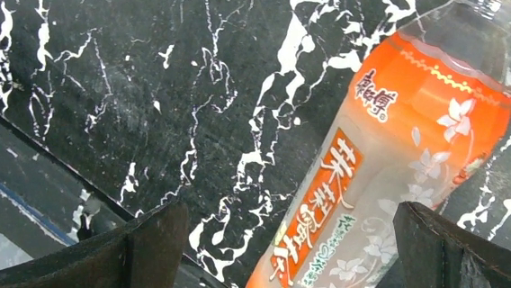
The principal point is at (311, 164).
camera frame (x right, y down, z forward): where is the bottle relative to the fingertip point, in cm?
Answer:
(4.4, -2.9, -1.8)
